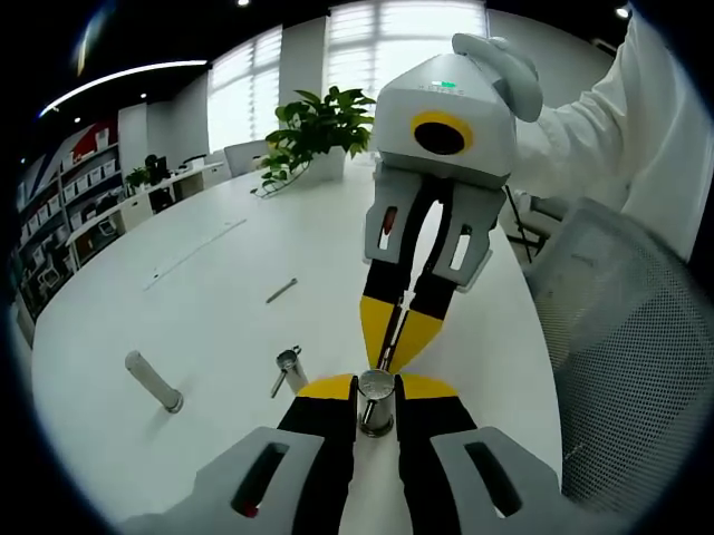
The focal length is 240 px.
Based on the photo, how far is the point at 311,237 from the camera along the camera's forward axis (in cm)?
40.0

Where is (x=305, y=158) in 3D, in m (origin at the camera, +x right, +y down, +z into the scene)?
(-0.213, -0.358, 0.663)

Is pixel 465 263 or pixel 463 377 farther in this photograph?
pixel 463 377

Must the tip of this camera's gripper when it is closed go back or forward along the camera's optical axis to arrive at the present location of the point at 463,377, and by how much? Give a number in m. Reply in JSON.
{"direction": "forward", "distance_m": 0.066}

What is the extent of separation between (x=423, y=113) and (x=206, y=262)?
15.66 inches

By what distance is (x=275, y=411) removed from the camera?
0.15m

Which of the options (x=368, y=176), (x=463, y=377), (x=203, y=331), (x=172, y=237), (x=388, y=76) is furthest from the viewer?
(x=388, y=76)

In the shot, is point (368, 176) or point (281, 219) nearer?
point (281, 219)

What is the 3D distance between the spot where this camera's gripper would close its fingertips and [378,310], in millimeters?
42

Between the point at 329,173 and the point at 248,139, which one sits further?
the point at 248,139

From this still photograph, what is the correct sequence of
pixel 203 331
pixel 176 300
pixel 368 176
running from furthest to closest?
pixel 368 176 → pixel 176 300 → pixel 203 331

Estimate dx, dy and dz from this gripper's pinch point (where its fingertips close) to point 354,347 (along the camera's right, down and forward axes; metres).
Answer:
(-0.021, 0.011, 0.095)

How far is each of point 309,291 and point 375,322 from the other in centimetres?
16.2

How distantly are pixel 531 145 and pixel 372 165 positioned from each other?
1.09 m

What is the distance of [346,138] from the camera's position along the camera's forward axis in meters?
0.70

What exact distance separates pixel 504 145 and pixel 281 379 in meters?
0.17

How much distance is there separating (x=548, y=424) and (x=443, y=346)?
132 mm

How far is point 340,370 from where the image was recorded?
7.41 inches

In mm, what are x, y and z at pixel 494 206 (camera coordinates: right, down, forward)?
(70, -38, 119)

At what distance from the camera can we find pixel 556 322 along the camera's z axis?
239 millimetres

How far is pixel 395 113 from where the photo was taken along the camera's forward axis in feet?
0.27

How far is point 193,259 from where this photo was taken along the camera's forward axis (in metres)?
0.34

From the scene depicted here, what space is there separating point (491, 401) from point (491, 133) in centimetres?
19.1

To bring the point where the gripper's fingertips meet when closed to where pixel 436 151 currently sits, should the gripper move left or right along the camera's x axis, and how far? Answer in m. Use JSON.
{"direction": "right", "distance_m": 0.025}

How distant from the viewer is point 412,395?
8.9 cm

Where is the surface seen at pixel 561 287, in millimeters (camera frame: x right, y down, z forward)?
(258, 20, 247)

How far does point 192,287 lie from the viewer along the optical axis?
27.3 centimetres
